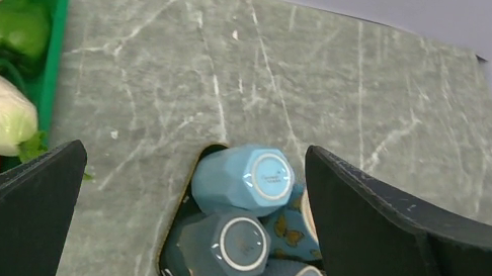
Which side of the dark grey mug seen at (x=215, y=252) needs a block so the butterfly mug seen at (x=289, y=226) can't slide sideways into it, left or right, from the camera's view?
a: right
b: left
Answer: a
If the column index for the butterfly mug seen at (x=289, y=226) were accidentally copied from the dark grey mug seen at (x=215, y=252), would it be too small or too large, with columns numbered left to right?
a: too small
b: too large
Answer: a
